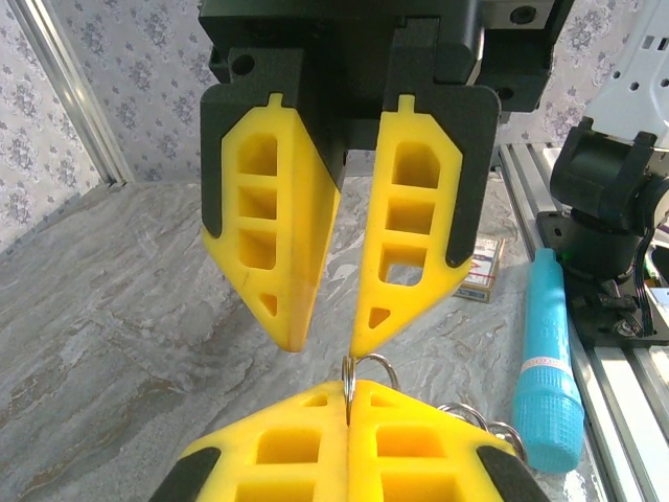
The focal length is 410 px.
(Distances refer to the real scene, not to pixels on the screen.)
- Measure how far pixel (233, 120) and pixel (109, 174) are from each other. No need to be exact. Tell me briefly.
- About 0.83 m, straight-line.
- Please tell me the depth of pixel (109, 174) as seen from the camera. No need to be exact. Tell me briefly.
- 0.80 m.
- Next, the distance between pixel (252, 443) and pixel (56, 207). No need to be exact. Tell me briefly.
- About 0.80 m apart.
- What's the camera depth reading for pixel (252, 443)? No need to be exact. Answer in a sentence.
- Its depth is about 0.07 m.
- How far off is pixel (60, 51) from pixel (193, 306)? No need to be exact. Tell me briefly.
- Approximately 0.55 m.
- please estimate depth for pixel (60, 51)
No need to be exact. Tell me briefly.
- Maybe 0.68 m.
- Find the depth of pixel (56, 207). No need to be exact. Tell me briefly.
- About 0.70 m.
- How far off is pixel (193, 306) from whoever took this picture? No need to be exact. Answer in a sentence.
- I'd say 0.45 m.
